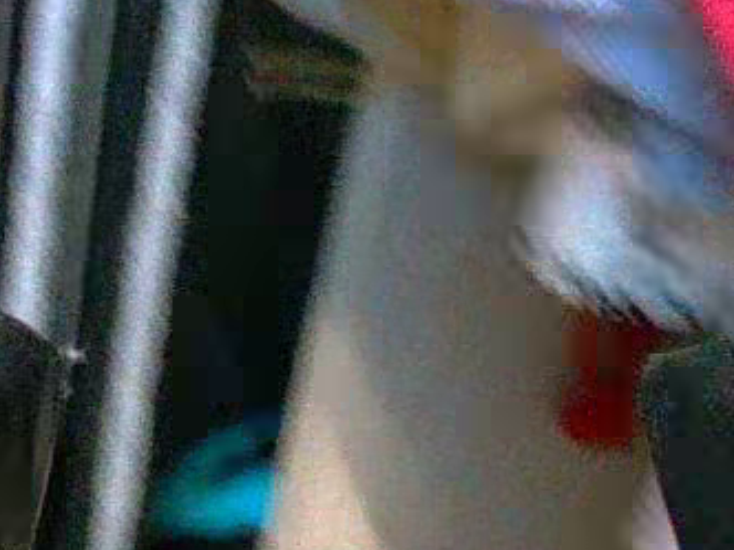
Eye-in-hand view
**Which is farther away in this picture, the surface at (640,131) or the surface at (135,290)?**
The surface at (135,290).

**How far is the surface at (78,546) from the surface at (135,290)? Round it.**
11 cm.

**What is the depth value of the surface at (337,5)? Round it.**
32 cm.

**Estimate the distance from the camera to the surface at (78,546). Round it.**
33 cm.

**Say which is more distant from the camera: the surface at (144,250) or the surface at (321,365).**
The surface at (321,365).

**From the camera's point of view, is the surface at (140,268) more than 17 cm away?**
Yes.

